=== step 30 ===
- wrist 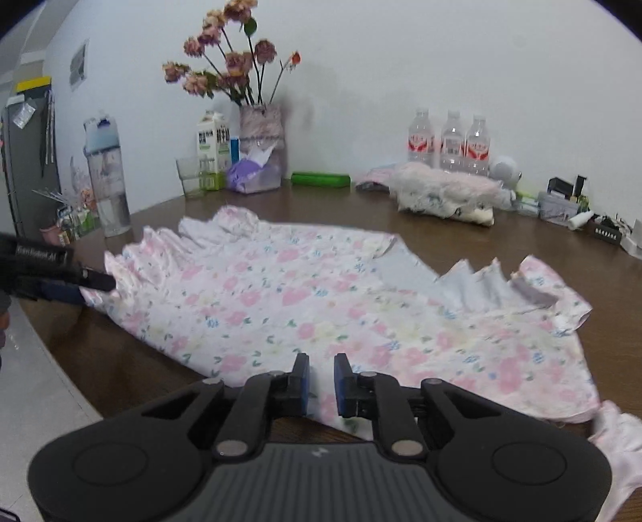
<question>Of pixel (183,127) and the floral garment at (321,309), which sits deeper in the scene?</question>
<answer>pixel (183,127)</answer>
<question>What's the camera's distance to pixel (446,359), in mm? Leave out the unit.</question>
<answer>198</answer>
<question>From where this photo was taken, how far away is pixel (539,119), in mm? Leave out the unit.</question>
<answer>518</answer>
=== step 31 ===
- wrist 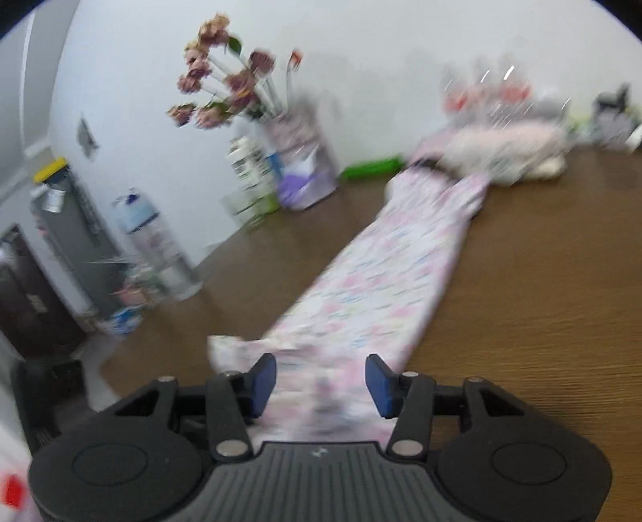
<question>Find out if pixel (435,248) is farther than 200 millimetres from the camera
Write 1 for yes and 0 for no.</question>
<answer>1</answer>
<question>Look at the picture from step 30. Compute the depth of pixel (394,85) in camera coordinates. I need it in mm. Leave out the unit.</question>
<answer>654</answer>
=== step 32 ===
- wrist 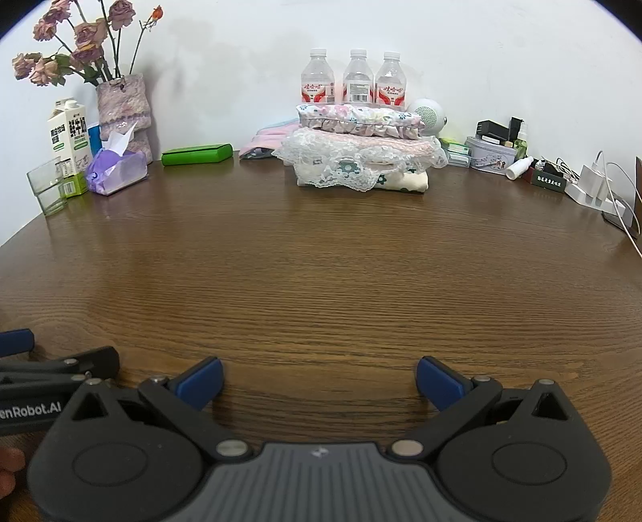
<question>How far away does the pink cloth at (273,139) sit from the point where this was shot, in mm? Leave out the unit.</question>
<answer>518</answer>
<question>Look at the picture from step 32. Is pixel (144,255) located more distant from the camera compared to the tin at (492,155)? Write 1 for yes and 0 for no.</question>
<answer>0</answer>
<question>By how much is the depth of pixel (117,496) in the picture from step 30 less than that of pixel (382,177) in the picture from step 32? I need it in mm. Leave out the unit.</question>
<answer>320</answer>
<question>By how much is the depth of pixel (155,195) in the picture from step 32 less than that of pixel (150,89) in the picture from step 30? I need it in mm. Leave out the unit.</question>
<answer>606</answer>
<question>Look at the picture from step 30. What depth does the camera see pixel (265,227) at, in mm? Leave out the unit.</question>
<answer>438</answer>
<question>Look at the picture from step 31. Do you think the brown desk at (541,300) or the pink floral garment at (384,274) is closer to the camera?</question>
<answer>brown desk</answer>
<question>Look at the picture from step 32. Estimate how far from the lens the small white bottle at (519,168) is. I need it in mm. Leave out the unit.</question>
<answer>479</answer>
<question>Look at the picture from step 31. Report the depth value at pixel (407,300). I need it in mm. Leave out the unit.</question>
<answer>261</answer>
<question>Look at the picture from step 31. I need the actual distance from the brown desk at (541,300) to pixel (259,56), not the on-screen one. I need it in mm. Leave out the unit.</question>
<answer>757</answer>
